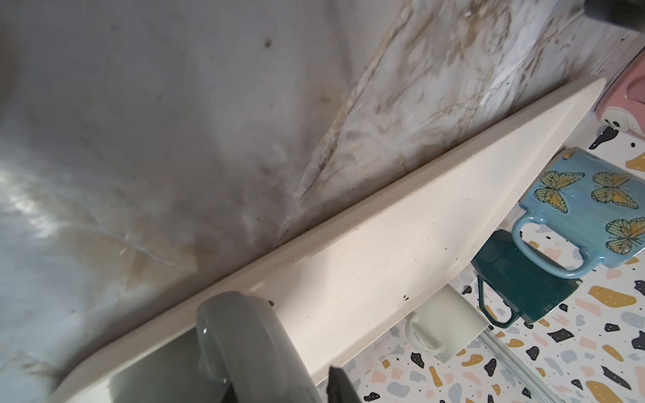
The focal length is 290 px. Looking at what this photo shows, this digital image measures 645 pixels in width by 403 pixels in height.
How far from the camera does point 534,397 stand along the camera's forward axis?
0.787 meters

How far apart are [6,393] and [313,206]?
0.126m

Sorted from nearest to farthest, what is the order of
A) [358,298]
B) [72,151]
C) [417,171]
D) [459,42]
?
[72,151]
[459,42]
[417,171]
[358,298]

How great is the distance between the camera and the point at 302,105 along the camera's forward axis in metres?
0.091

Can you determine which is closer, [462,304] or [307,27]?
[307,27]

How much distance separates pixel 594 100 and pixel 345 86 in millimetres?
238

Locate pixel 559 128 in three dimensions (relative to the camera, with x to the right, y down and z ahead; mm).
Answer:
(197, -55, 268)

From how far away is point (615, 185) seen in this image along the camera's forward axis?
33.8 centimetres

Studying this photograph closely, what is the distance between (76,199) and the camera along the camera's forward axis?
6.4 cm

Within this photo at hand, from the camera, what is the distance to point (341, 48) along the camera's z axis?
88 mm

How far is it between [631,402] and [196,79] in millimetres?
962

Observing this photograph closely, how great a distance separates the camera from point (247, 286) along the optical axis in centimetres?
10.7

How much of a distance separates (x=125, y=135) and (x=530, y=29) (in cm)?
17.6

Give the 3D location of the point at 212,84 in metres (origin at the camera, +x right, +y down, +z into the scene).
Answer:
(-0.027, -0.026, 0.070)

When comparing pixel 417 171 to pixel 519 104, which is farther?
pixel 519 104

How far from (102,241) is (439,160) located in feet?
0.498

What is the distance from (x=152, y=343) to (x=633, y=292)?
0.780 m

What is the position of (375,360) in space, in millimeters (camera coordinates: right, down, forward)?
(127, 365, 689)

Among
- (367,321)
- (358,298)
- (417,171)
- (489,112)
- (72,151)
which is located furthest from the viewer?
(367,321)

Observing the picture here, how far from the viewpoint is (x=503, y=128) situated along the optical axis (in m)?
0.181

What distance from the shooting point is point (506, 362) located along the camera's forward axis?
32.44 inches

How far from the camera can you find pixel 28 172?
2.18 inches

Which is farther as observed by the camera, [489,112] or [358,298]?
[358,298]
